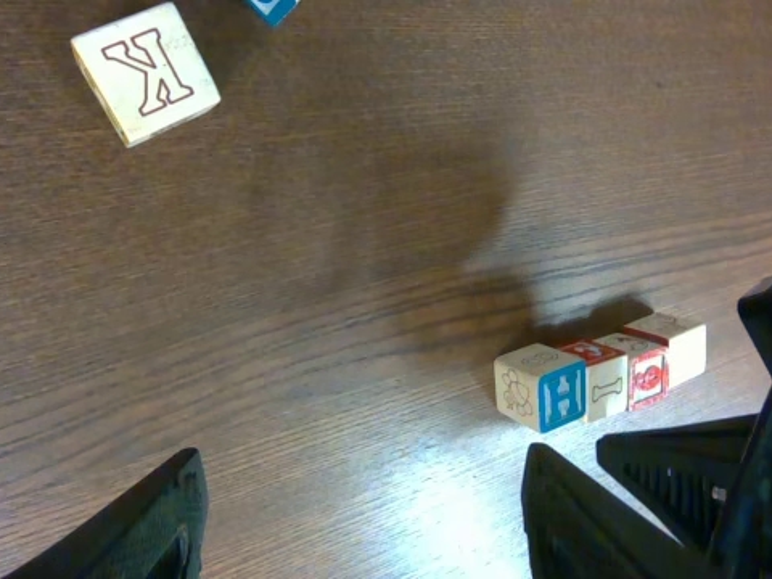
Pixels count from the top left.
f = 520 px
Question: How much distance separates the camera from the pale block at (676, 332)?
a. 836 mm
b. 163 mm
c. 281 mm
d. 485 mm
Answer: c. 281 mm

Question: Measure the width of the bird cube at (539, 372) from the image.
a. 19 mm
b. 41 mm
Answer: b. 41 mm

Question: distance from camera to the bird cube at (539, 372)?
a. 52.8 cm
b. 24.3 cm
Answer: b. 24.3 cm

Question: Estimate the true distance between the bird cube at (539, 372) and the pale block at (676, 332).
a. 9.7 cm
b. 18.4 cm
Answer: a. 9.7 cm

